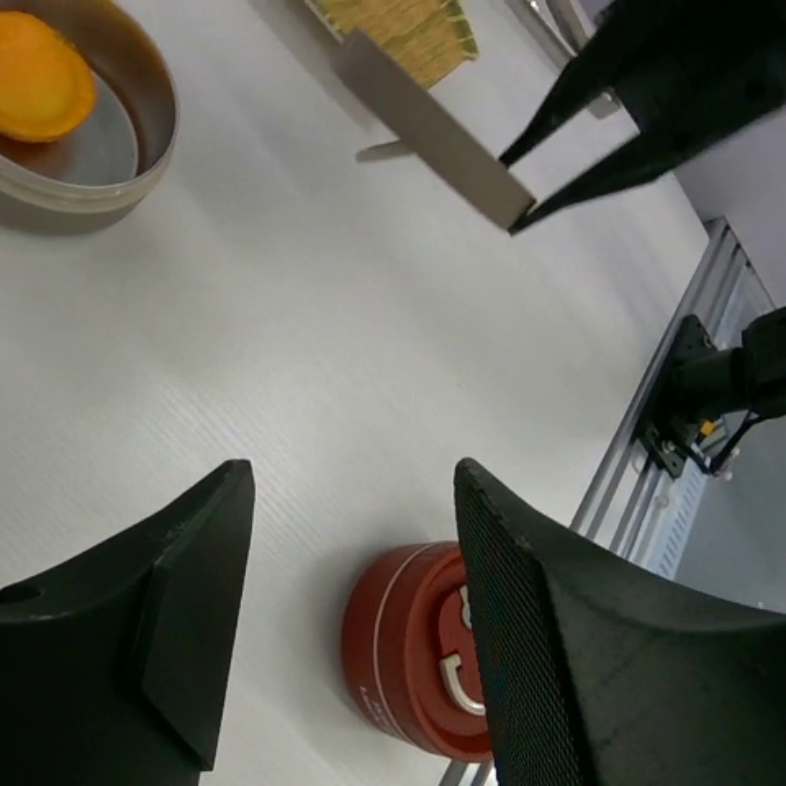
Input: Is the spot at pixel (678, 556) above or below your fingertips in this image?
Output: Below.
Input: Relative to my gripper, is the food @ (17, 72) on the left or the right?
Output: Left.
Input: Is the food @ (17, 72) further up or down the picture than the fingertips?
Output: Up.
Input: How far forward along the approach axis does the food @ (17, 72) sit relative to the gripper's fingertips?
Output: 223 millimetres.
